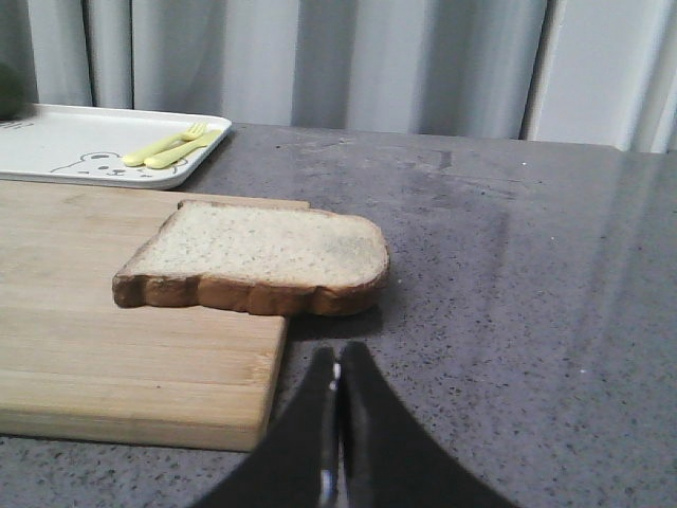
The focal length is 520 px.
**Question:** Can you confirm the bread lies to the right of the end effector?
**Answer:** Nope

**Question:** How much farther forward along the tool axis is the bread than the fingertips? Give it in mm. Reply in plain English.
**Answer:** 165 mm.

